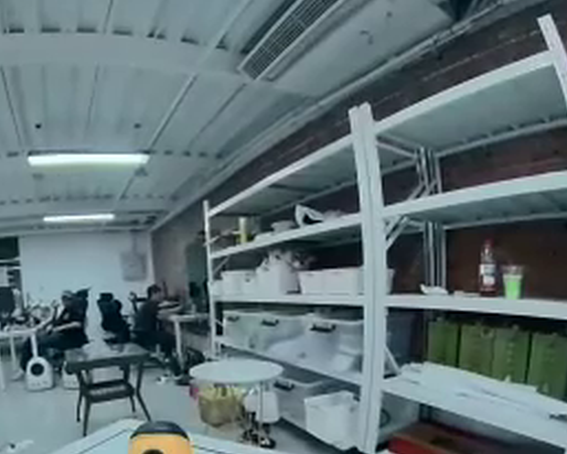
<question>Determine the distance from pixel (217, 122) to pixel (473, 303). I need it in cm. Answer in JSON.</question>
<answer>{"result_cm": 317.6}</answer>
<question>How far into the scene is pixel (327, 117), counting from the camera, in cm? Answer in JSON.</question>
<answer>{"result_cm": 313.3}</answer>
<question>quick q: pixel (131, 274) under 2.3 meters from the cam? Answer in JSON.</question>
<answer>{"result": false}</answer>
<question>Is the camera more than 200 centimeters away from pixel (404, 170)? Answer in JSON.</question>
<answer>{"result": true}</answer>
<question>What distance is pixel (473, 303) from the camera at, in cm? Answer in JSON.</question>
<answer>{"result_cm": 135.7}</answer>
